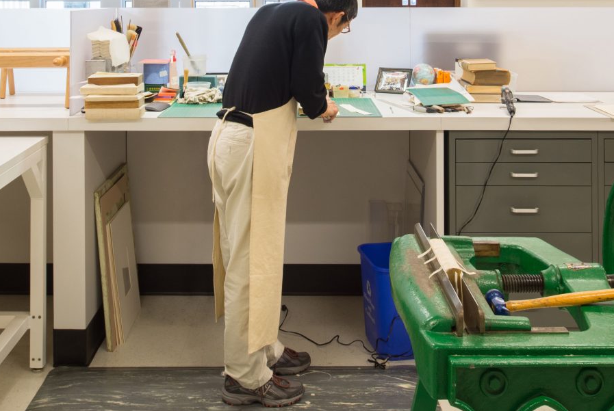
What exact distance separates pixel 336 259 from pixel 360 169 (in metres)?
0.46

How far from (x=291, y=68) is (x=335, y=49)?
122 centimetres

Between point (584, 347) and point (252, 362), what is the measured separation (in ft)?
5.37

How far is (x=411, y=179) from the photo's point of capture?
383cm

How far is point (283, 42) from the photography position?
104 inches

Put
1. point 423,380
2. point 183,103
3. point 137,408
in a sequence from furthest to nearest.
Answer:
point 183,103 → point 137,408 → point 423,380

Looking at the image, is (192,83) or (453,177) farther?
(192,83)

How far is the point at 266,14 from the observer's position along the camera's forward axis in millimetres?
2660

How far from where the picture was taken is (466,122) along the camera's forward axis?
3031 mm

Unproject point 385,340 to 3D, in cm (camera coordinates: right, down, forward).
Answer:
(30, 52, 319)

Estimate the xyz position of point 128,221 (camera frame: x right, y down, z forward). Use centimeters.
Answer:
(-80, 7, 375)

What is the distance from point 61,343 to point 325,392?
1.01 m

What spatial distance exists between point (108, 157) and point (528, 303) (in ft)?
7.94

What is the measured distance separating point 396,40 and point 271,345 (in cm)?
167

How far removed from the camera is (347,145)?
3878mm

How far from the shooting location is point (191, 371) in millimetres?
3131

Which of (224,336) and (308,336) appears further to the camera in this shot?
(308,336)

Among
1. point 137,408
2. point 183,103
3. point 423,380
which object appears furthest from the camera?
point 183,103

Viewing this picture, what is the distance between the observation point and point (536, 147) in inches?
120

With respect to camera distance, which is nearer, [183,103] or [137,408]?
[137,408]

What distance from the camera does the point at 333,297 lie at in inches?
157

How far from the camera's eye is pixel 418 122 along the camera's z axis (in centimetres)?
303

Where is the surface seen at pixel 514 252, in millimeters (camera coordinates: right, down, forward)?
(470, 105, 1853)
